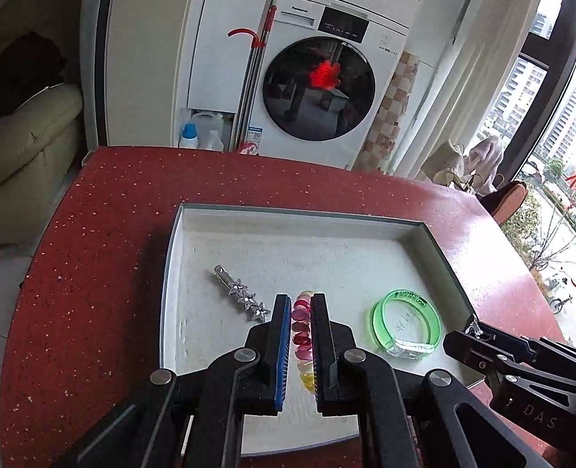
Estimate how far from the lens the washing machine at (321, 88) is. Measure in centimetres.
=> 104.6 centimetres
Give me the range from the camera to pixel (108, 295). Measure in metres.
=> 0.198 metres
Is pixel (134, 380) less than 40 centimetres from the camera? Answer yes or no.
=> Yes
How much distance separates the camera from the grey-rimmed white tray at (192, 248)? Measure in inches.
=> 9.9 inches
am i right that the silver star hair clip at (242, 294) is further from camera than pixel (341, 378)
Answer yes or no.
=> Yes
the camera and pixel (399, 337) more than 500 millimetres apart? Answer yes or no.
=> No
